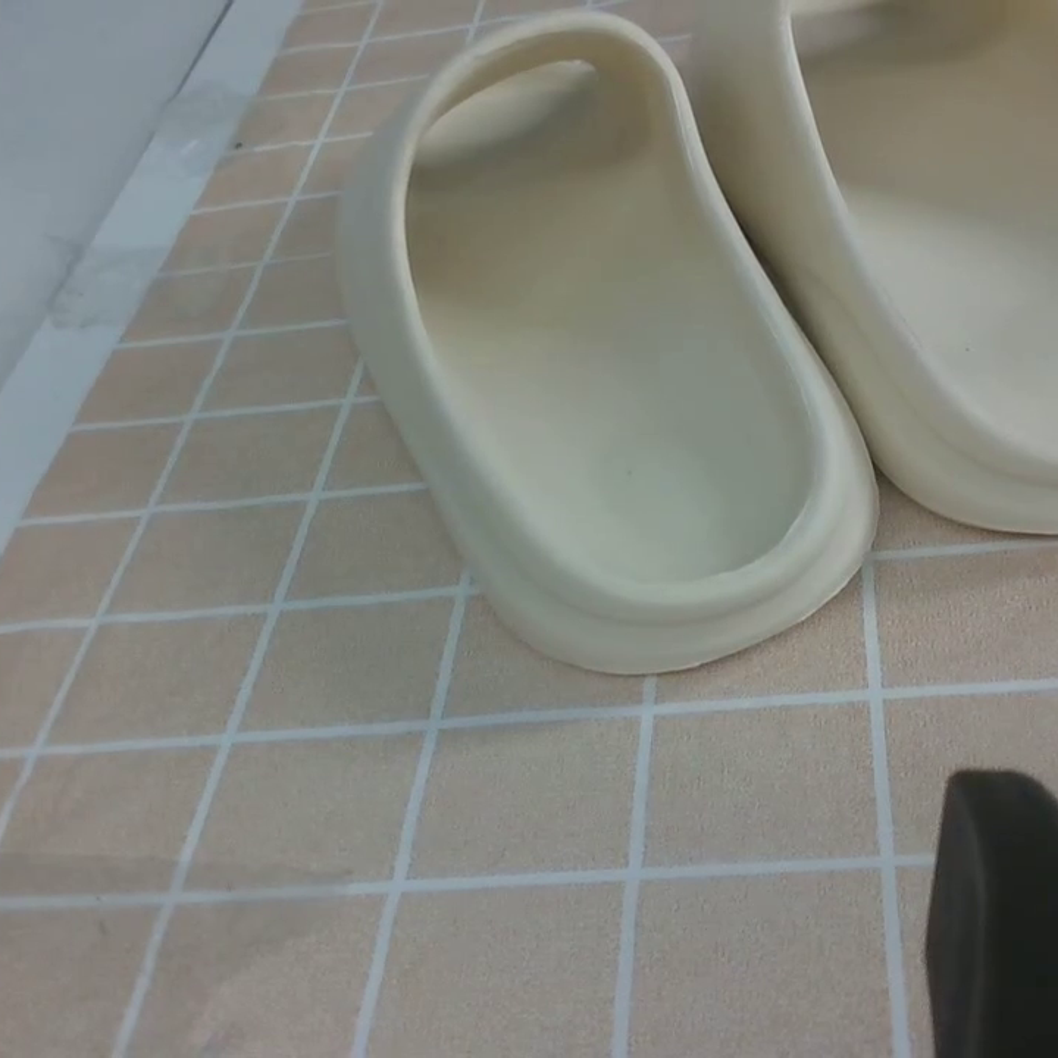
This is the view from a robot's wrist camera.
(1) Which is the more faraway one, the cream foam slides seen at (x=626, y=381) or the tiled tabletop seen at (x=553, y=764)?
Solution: the cream foam slides
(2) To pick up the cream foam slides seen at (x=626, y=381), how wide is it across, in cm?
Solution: 10.4 centimeters
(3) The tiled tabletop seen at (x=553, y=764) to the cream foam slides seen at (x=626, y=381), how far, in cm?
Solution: 12.1 centimeters
